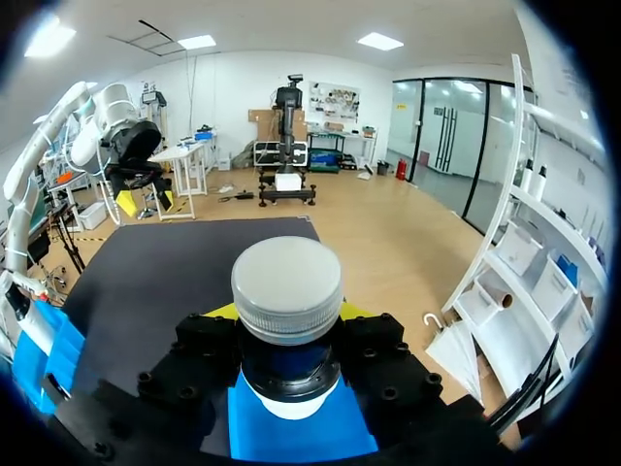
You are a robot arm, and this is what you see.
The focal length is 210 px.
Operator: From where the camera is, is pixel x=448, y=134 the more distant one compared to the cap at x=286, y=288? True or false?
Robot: True
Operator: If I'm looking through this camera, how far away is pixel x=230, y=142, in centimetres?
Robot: 363.3 centimetres
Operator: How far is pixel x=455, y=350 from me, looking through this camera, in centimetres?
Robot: 75.7 centimetres
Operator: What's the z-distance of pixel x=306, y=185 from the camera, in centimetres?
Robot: 304.0 centimetres
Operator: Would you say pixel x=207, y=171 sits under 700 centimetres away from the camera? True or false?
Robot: True
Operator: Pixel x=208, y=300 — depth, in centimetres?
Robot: 34.9 centimetres
